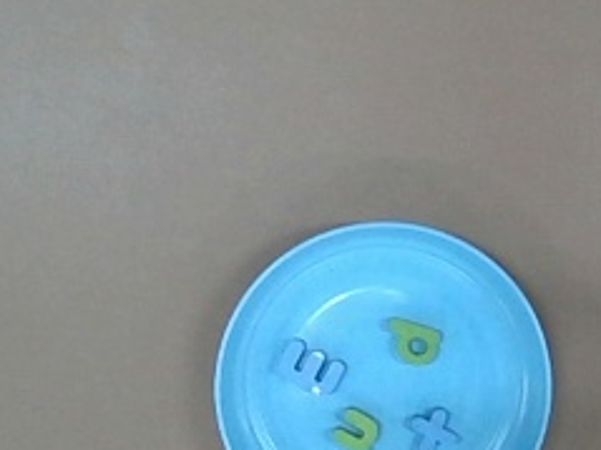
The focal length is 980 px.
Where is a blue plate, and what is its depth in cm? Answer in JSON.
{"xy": [385, 360], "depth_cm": 60.0}
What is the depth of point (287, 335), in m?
0.594
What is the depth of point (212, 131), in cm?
58.9
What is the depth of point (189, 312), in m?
0.596
